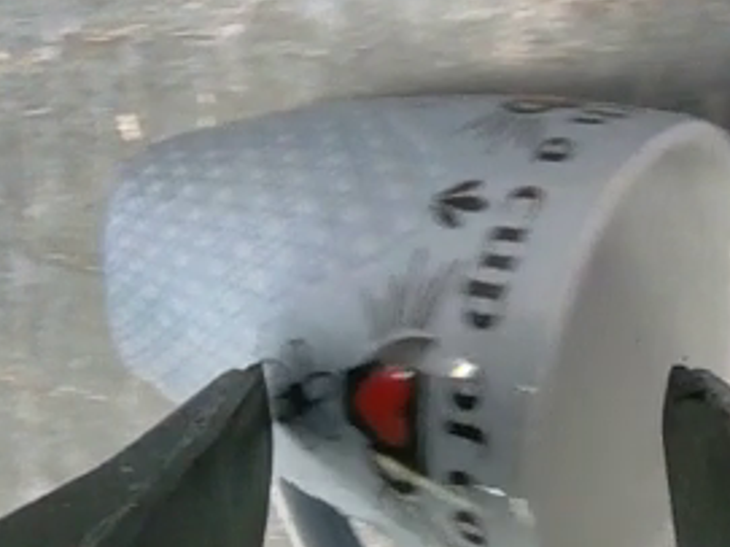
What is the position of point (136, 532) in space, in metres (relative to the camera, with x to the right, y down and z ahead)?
(-0.019, 0.021, 0.099)

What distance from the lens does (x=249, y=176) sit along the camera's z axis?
18.0cm

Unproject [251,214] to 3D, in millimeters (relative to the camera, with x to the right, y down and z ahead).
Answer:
(-16, -9, 173)

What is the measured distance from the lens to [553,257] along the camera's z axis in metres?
0.138

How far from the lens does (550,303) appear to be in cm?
13.6

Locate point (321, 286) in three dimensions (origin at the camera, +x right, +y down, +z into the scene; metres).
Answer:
(-0.005, 0.002, 0.156)

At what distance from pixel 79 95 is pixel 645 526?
146 mm

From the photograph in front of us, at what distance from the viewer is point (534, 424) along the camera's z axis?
13.3 centimetres

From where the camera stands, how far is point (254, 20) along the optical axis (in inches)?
8.65

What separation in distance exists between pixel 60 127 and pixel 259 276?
10.1 centimetres

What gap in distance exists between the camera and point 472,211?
148mm

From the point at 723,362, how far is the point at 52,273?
150 millimetres

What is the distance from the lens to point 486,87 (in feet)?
0.655

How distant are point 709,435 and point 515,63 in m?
0.086

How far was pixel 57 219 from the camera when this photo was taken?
25.6 centimetres

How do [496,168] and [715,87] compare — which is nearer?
[496,168]

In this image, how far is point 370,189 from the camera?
0.160 m

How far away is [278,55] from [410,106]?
0.050 metres

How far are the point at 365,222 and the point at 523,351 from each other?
0.106ft
